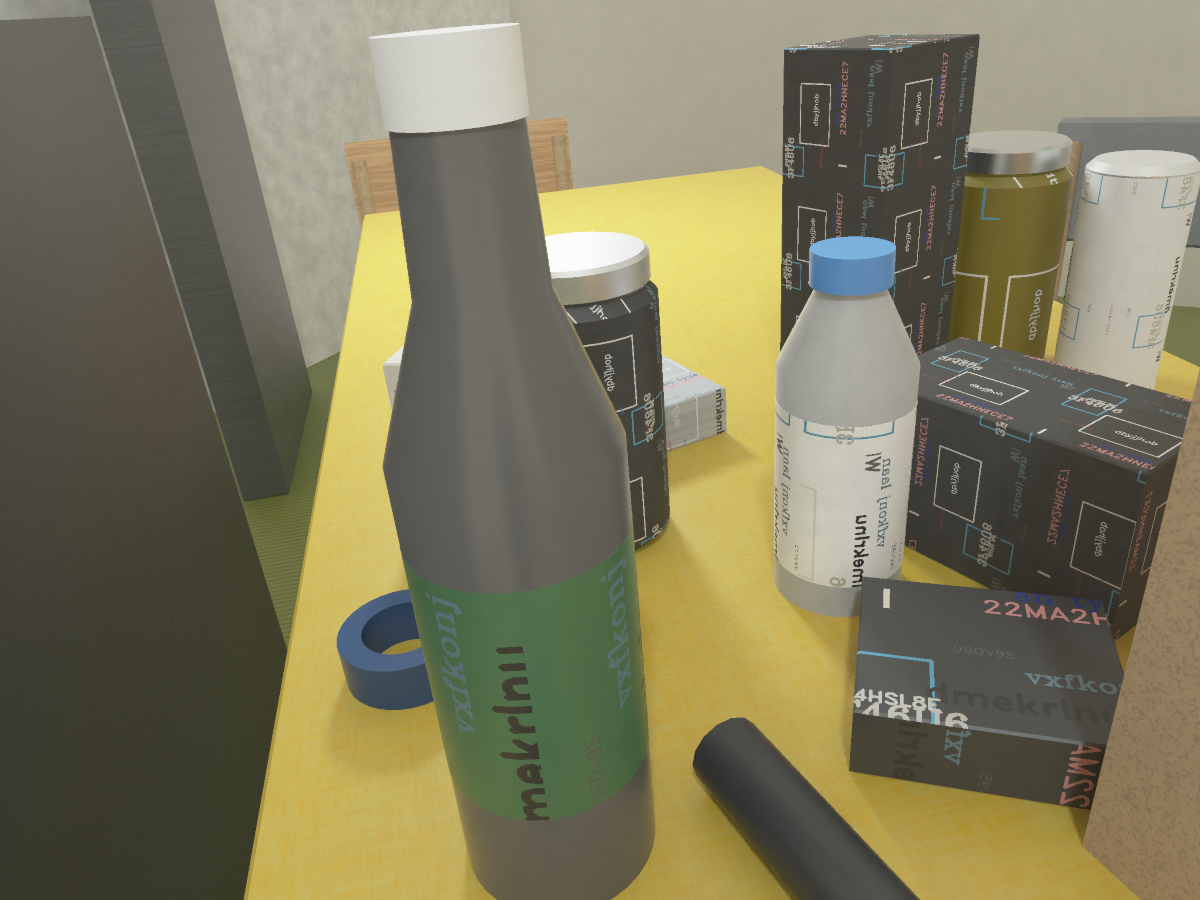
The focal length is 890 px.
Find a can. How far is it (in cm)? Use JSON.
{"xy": [1126, 262], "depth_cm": 46.4}
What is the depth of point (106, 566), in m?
0.809
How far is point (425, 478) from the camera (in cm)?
19.8
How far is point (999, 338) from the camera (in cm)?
53.0
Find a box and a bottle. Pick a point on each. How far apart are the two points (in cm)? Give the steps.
Box: pixel (879, 164), depth ≈ 45.0 cm
Bottle: pixel (510, 491), depth ≈ 19.4 cm
Gap across the image ≈ 22.1 cm
Depth gap = 45.0 − 19.4 = 25.6 cm
Distance = √(gap across the image² + depth gap²) = √(22.1² + 25.6²) = 33.8 cm
